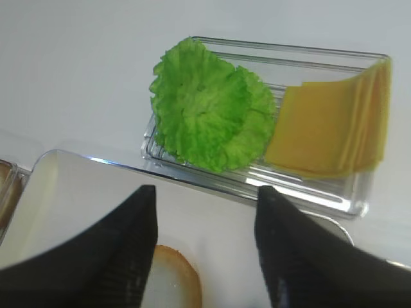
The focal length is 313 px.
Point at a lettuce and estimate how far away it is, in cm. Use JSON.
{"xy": [212, 115], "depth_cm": 31.5}
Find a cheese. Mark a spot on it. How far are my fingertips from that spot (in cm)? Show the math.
Where the fingertips would meet: pixel (206, 231), depth ≈ 11.9 cm
Cheese: pixel (327, 128), depth ≈ 26.8 cm
Ahead = object depth − fingertip depth = 26.8 − 11.9 = 14.9 cm
Right of the fingertips ≈ 10.3 cm
Down from the fingertips ≈ -4.6 cm
Distance = √(ahead² + right² + down²) = √(14.9² + 10.3² + (-4.6)²) = 18.7 cm
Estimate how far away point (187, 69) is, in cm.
30.2
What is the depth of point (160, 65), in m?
0.287
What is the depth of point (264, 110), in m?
0.312
